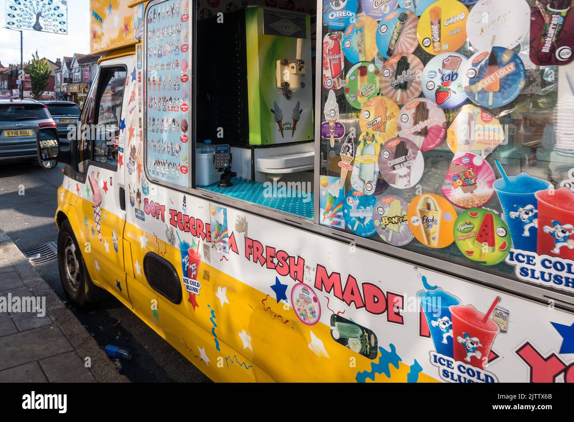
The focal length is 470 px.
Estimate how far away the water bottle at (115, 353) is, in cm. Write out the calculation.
Opposite edges: (103, 348), (131, 357)
Actual size ~ 23.7 cm
Apparent size = sqrt((131 - 103)**2 + (357 - 348)**2) = 29 px
Distance = focal length * actual size / apparent size = 470 * 23.7 / 29 = 384.1 cm
